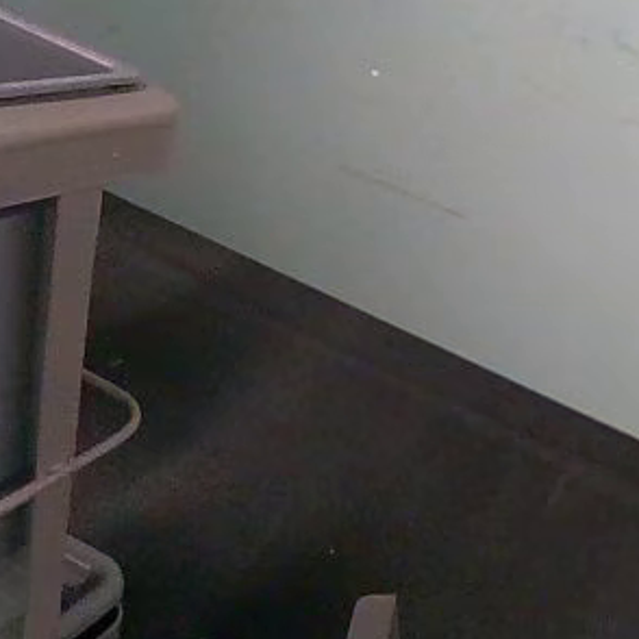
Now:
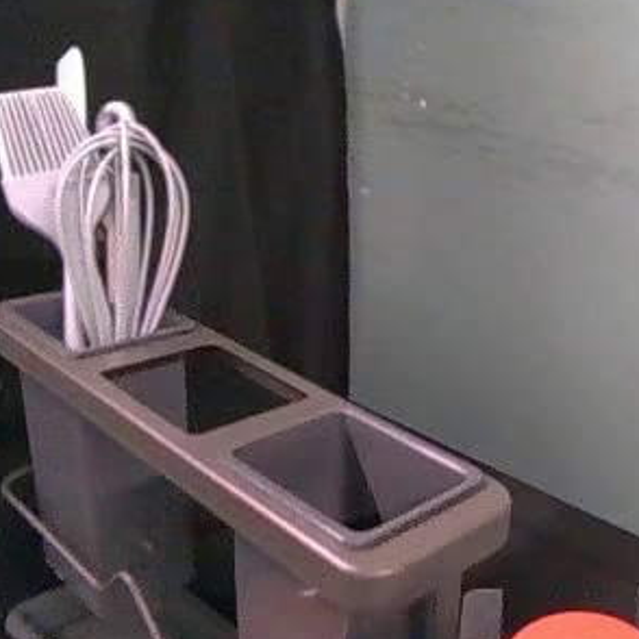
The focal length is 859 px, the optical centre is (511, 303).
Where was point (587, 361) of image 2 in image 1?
[273, 134]
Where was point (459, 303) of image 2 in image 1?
[120, 51]
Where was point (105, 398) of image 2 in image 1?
out of view
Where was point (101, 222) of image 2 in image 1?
out of view
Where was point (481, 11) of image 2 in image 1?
out of view
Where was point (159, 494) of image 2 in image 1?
out of view
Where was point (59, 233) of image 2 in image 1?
out of view
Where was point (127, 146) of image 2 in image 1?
out of view
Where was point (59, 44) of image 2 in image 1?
out of view
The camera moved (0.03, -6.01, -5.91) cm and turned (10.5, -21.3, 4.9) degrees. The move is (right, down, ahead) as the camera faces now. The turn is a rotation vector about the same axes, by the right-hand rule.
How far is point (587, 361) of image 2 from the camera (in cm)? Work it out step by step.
In image 1: (273, 134)
Lens distortion: small
Corrected for the turn = (273, 134) rotated by (-10.5, 21.3, -4.9) degrees = (594, 304)
Disparity in y = 304 - 361 = -57 px
Pixels from centre = 304 - 303 = 1 px
Depth = (focal length * move down - pixels from centre * move ahead) / disparity = (859 * (-6.01) - 1 * (-5.91)) / (-57) = (-5162.59 - (-5.91)) / (-57) = -5156.68 / (-57) = 90.5 cm
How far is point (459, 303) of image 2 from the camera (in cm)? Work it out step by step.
In image 1: (120, 51)
Lens distortion: small
Corrected for the turn = (120, 51) rotated by (-10.5, 21.3, -4.9) degrees = (459, 248)
Disparity in y = 248 - 303 = -55 px
Pixels from centre = 248 - 303 = -55 px
Depth = (focal length * move down - pixels from centre * move ahead) / disparity = (859 * (-6.01) - (-55) * (-5.91)) / (-55) = (-5162.59 - 325.05) / (-55) = -5487.64 / (-55) = 99.8 cm
